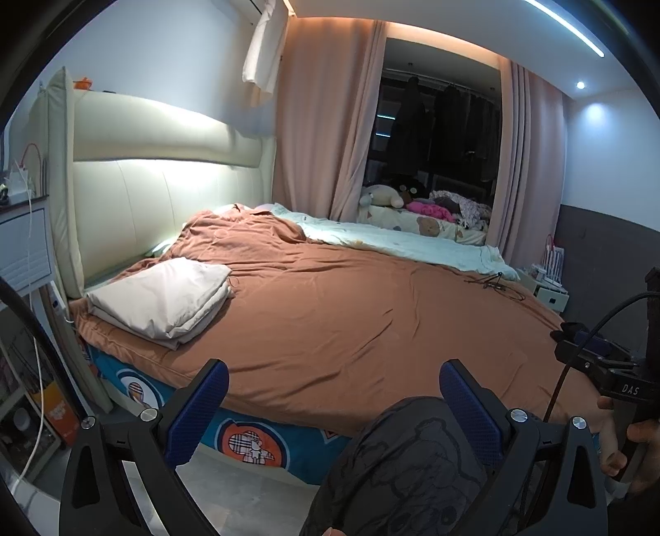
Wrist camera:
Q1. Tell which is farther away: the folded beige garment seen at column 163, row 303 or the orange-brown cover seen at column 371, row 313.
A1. orange-brown cover

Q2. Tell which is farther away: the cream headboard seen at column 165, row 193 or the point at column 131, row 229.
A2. cream headboard seen at column 165, row 193

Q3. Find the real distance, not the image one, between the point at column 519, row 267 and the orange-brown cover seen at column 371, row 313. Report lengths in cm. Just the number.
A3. 179

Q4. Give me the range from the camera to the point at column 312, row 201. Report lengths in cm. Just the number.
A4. 188

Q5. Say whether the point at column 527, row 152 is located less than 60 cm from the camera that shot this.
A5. no

